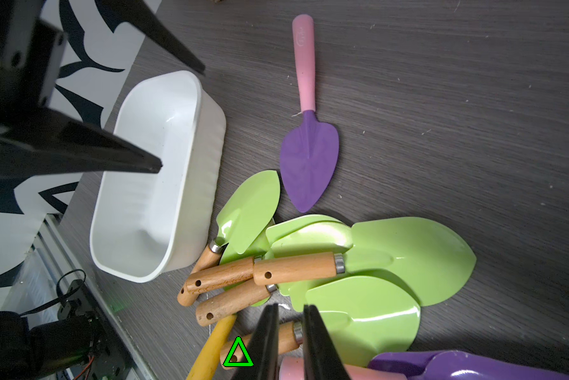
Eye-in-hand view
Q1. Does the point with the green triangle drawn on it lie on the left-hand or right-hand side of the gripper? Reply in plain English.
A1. Left, judging by the image.

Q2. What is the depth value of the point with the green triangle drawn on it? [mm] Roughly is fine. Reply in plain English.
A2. It's roughly 71 millimetres from the lens.

